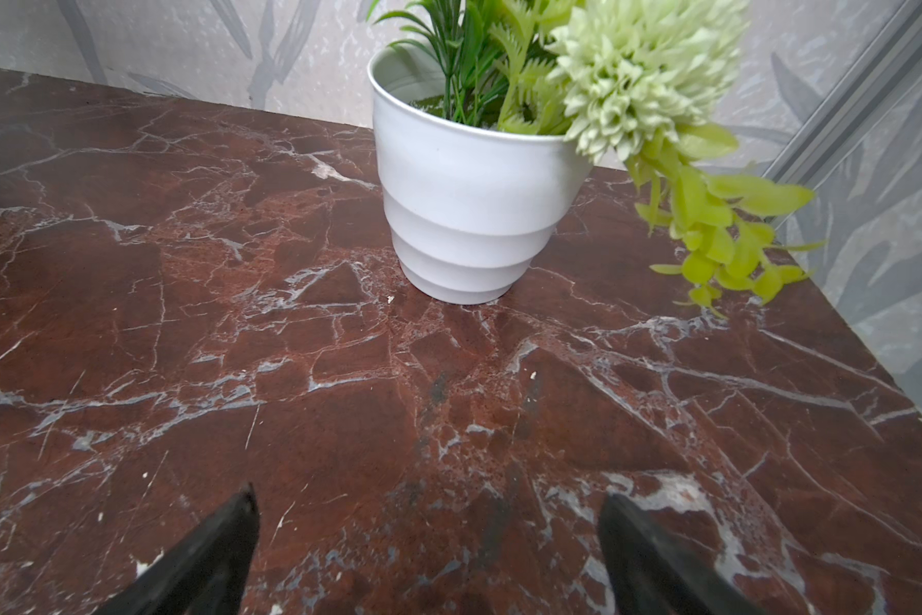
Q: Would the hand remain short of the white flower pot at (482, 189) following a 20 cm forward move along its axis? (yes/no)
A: No.
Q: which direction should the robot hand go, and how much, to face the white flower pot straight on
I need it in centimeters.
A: 2.9 to the right / 6.3 up
